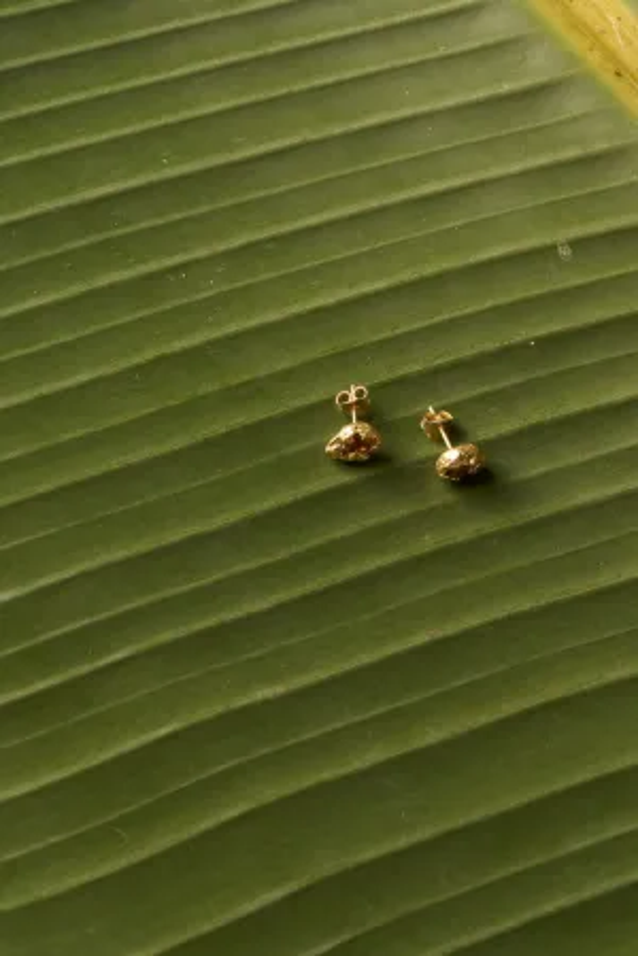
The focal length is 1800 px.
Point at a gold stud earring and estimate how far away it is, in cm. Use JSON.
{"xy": [356, 430], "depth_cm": 33.7}
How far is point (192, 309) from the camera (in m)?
0.350
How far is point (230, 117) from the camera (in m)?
0.363
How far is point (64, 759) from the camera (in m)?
0.321
